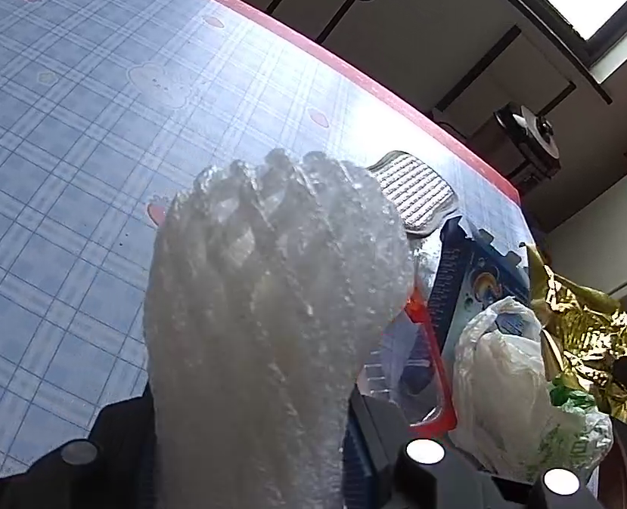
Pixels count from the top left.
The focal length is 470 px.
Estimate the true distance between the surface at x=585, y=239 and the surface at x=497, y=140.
Approx. 0.738 meters.
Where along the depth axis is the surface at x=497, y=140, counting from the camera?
Approx. 1.340 meters.
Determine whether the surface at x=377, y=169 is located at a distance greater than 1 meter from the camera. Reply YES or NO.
NO.
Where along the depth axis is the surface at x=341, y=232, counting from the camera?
Approx. 0.094 meters.
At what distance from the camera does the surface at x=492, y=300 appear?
Approx. 0.406 meters.
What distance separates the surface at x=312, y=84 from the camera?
Approx. 0.562 meters.
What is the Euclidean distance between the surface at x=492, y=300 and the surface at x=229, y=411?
Approx. 0.372 meters.
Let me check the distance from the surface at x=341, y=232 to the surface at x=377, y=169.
Approx. 0.383 meters.
